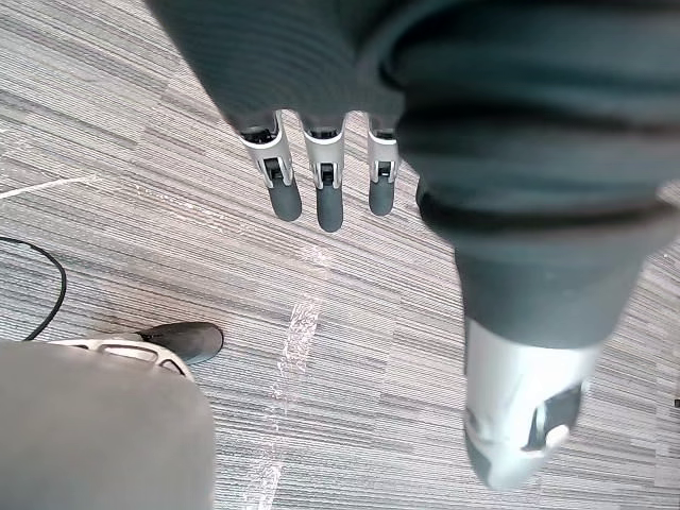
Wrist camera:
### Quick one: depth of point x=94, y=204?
Roughly 48.9 cm.

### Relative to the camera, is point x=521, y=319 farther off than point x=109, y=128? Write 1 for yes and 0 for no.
0

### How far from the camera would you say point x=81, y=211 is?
Roughly 48.2 cm.

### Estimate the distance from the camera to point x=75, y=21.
Roughly 50.8 cm.

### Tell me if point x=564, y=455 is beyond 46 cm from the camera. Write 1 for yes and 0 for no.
1

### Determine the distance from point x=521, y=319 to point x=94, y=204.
Roughly 61.0 cm.

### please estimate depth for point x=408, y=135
Roughly 5.6 cm.

